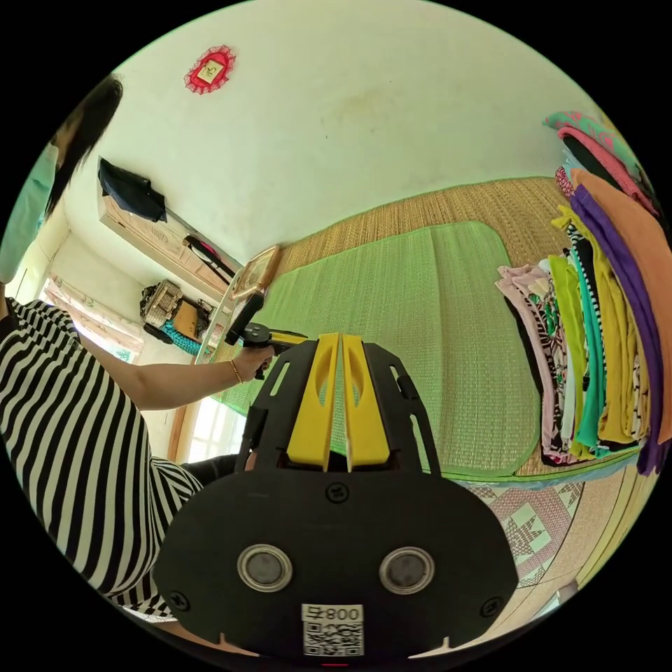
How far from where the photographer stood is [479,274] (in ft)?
1.42

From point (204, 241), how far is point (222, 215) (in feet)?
1.19

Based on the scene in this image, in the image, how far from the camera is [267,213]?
0.95 meters

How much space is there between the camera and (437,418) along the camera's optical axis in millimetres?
359

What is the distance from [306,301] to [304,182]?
1.948 feet

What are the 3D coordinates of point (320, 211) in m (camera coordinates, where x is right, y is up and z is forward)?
(-0.103, 0.679, 0.899)

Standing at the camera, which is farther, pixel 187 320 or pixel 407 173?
pixel 187 320

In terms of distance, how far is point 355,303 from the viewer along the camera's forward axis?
2.109ft

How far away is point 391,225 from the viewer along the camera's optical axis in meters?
0.71

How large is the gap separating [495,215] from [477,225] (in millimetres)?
97

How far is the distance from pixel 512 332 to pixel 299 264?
95.4 cm

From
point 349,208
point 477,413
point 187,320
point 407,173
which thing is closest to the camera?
point 477,413

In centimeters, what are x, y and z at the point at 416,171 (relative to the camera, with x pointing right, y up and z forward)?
(32.4, 70.9, 60.1)

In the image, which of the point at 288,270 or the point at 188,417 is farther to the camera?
the point at 188,417

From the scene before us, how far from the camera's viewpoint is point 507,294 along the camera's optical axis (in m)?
0.36

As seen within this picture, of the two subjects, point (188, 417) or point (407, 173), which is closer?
point (407, 173)

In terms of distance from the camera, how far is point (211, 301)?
2157 millimetres

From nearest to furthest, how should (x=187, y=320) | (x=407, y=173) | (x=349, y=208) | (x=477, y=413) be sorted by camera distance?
(x=477, y=413)
(x=407, y=173)
(x=349, y=208)
(x=187, y=320)

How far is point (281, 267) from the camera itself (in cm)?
108.0

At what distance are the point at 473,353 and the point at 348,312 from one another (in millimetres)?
396

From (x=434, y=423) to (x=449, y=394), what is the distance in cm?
6.8

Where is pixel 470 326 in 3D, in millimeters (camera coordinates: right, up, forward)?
(310, 33, 403)

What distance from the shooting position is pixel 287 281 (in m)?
0.97
